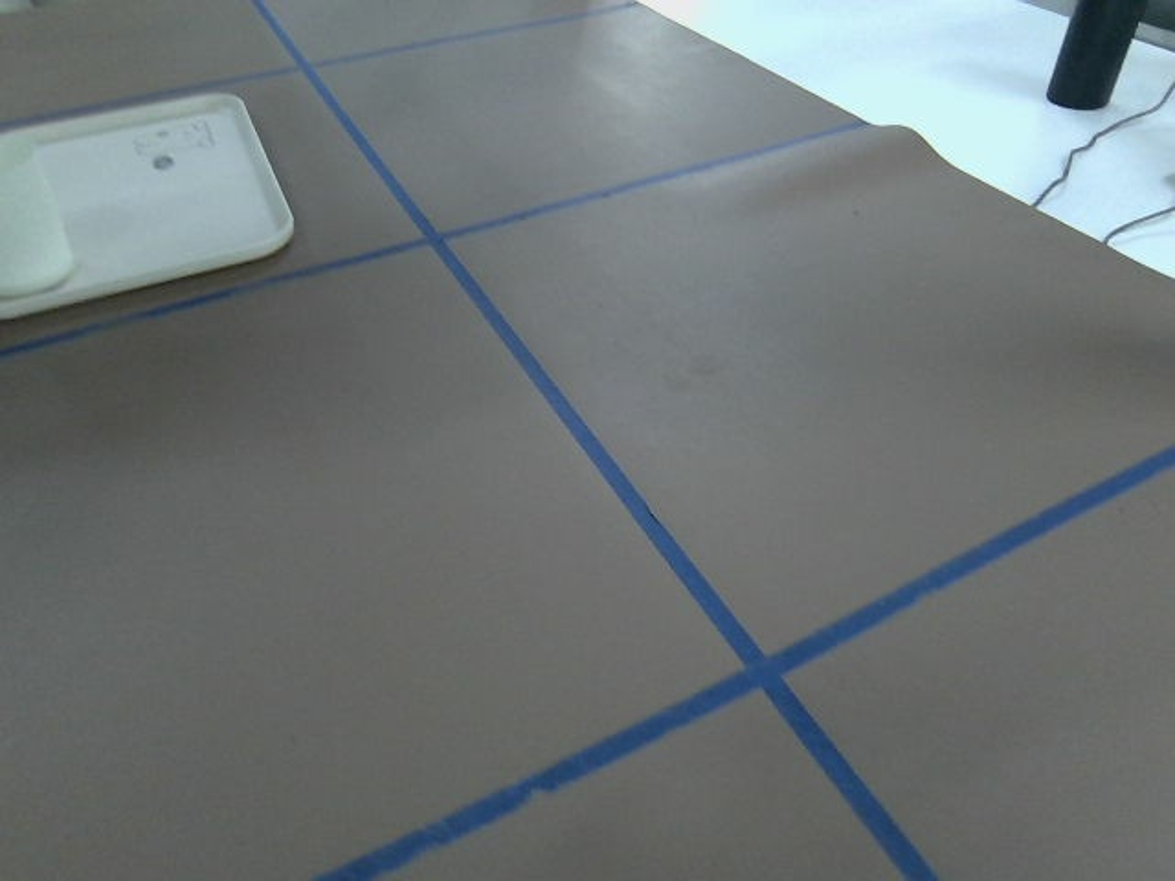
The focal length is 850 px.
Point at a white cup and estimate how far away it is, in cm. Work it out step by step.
Pixel: (33, 246)
Opposite edges: (37, 156), (37, 290)
Size in the image = 290 - 156 = 134 px
True size: about 8.6 cm
Depth = focal length * true size / size in the image = 850 * 8.6 / 134 = 54.6 cm
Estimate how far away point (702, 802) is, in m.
0.306
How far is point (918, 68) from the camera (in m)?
1.110
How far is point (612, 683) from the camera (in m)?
0.343
